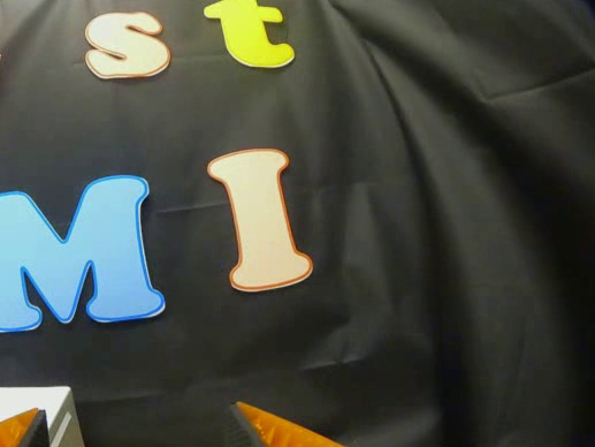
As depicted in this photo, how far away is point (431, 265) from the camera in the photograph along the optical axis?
31.72 inches

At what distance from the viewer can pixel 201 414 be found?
0.61 m

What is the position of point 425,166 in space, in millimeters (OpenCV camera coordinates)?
(304, -144, 799)

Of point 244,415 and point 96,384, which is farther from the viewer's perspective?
point 96,384

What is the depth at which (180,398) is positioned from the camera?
60.1 centimetres

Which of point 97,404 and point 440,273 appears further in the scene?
point 440,273

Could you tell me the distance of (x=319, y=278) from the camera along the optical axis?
742 millimetres

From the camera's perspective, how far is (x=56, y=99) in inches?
23.08

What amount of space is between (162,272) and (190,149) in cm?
27.9

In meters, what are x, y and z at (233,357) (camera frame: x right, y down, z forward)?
(-0.108, 0.286, 0.653)

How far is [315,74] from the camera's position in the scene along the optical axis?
83.6cm

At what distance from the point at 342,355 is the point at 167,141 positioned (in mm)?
601

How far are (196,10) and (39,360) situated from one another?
97.0cm

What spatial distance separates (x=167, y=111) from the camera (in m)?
0.69

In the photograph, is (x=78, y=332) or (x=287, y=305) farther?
(x=287, y=305)

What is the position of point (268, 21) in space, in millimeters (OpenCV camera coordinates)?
(-8, -579, 824)

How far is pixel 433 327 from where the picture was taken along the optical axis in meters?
0.79

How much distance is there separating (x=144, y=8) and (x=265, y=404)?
104.2cm

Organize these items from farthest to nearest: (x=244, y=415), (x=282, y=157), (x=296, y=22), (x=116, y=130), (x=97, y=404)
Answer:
(x=296, y=22) → (x=282, y=157) → (x=116, y=130) → (x=97, y=404) → (x=244, y=415)

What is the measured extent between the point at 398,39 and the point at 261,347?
2.747ft

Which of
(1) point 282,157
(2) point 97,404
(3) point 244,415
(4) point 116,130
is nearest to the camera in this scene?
(3) point 244,415

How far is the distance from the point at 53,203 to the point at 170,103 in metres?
0.33

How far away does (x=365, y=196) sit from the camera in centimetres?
80.5
